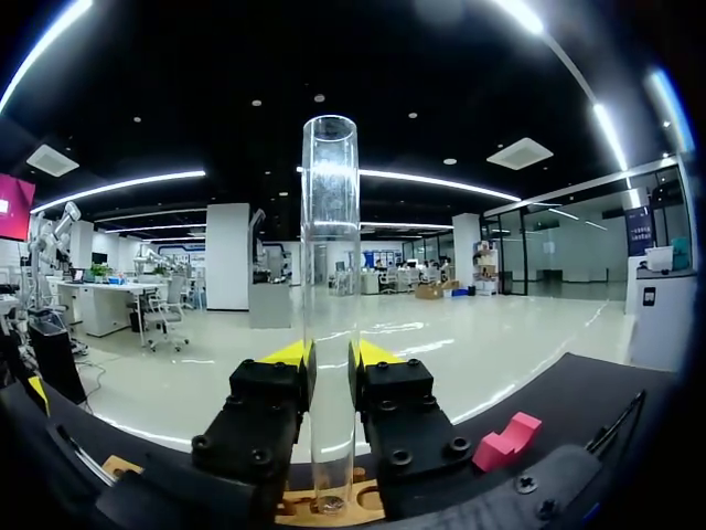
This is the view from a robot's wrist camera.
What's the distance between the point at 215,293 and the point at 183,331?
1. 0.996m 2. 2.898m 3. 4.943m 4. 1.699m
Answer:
4.
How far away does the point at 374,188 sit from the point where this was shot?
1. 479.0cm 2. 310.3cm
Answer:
1.
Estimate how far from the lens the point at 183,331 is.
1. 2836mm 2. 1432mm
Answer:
1.
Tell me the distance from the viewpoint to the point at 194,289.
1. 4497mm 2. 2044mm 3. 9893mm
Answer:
1.
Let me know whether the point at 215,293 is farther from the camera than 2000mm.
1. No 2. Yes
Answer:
2.
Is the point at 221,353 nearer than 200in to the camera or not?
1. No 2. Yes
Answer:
2.
